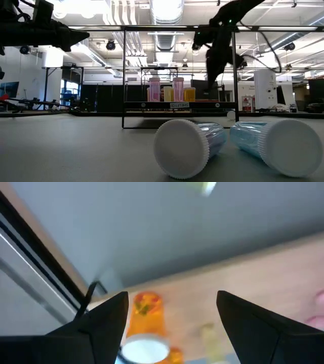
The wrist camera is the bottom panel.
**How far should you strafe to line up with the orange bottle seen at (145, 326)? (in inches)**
Left by 1 in.

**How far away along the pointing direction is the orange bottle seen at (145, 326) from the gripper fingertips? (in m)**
0.05 m.

